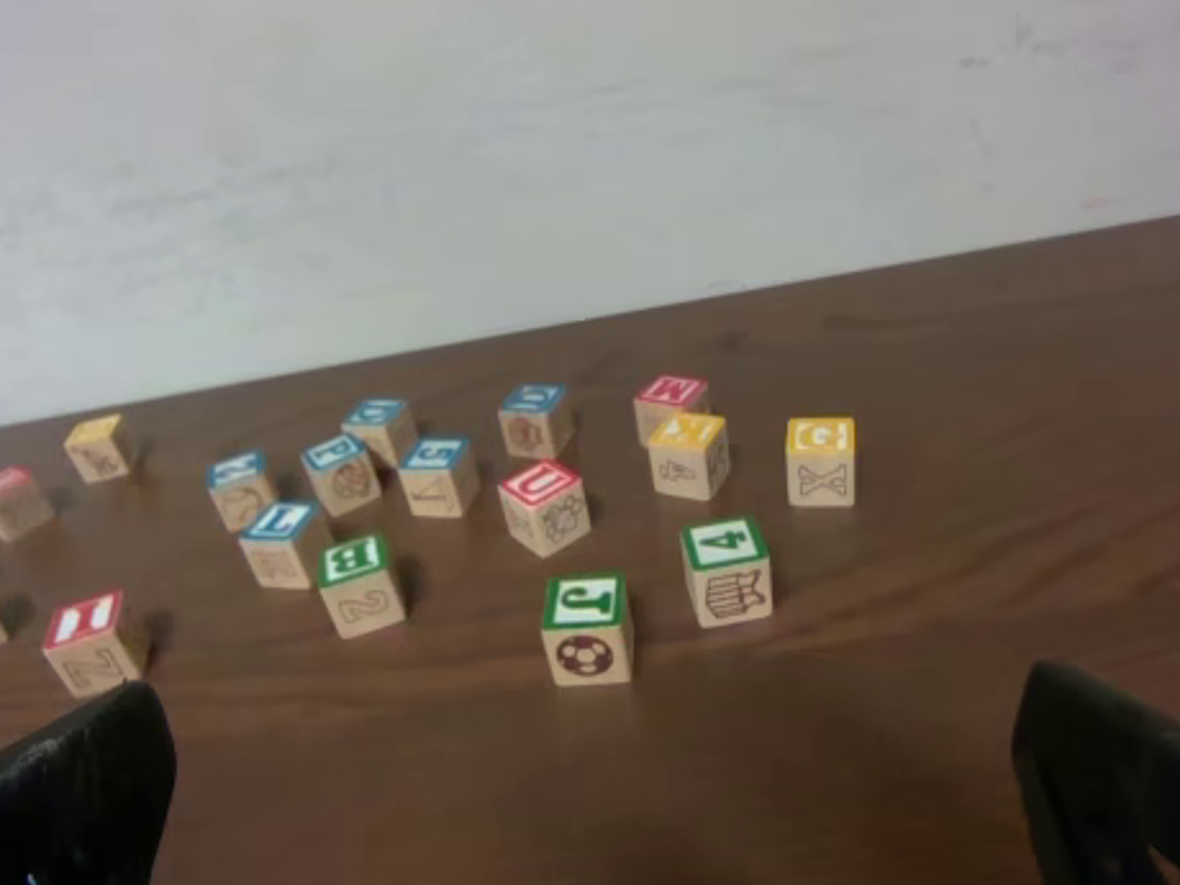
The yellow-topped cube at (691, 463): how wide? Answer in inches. Probably around 1.5 inches.
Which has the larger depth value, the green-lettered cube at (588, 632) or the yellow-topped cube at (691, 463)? The yellow-topped cube, it's more distant.
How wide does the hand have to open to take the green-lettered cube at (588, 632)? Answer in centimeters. Somewhere near 3.3 centimeters.
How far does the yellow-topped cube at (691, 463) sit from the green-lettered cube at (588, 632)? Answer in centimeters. It's about 12.1 centimeters.
